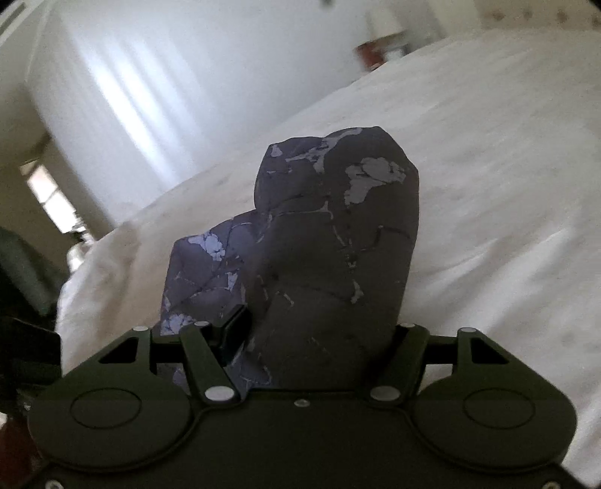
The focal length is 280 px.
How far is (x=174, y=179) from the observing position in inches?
61.25

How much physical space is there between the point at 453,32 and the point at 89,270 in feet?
5.519

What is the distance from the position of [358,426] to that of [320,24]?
1901 millimetres

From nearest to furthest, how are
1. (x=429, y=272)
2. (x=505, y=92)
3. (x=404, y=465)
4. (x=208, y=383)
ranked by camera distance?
(x=404, y=465) < (x=208, y=383) < (x=429, y=272) < (x=505, y=92)

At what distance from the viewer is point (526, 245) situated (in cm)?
22.9

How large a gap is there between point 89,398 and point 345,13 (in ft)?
6.555

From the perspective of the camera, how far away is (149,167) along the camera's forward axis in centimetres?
148.7

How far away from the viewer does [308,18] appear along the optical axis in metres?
1.265

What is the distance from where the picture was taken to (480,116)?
1.427 feet

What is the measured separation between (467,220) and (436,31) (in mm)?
1396

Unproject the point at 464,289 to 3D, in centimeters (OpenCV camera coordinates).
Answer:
(15.1, 3.4, 23.4)

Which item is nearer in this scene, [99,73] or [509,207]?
[509,207]

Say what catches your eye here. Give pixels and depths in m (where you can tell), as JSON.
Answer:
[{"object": "bright window", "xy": [49, 199]}, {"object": "bed cover", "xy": [488, 169], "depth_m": 0.335}, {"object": "garment", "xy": [338, 245]}]

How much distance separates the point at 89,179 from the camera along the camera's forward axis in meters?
1.467

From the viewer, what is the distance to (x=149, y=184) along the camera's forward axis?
1.560 m

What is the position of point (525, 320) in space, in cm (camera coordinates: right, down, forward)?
(18.9, 5.8, 18.2)

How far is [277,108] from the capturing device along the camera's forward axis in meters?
1.539

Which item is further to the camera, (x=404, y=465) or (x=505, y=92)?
(x=505, y=92)
